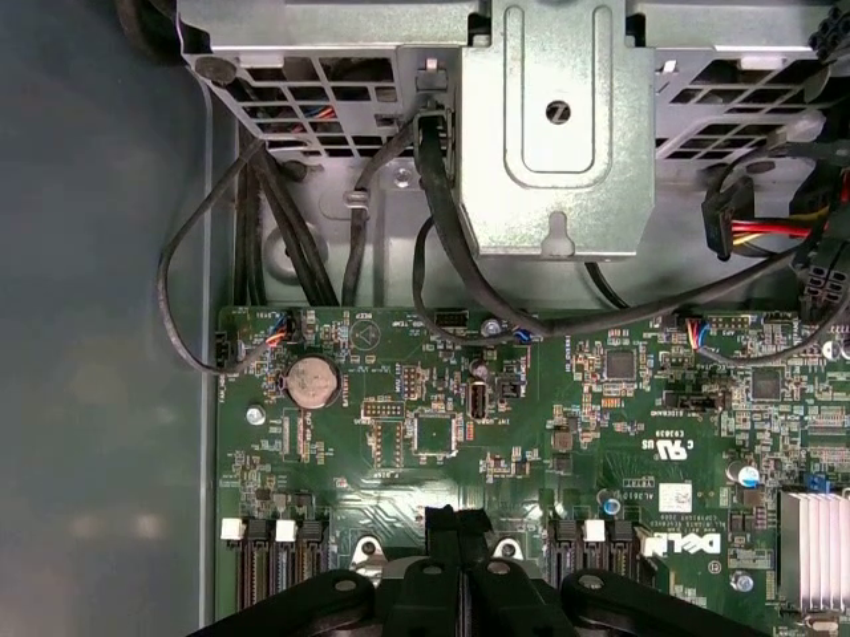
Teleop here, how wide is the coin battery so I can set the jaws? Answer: Around 0.9 inches
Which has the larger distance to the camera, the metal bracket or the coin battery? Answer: The coin battery
